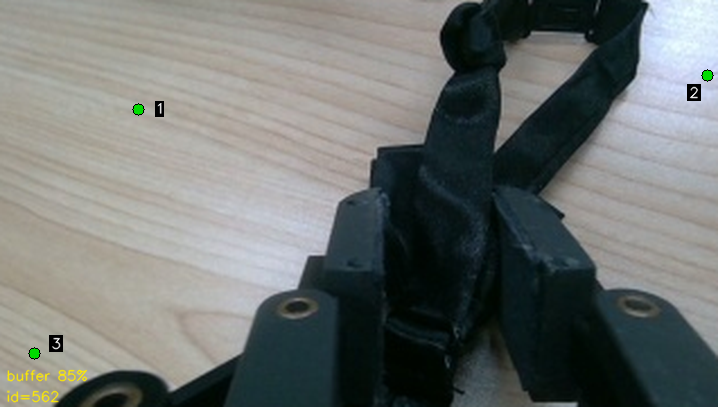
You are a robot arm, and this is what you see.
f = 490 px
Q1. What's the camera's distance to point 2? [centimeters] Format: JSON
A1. {"value_cm": 13.1}

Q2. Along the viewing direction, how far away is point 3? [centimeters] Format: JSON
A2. {"value_cm": 12.0}

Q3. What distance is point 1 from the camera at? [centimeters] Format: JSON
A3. {"value_cm": 16.1}

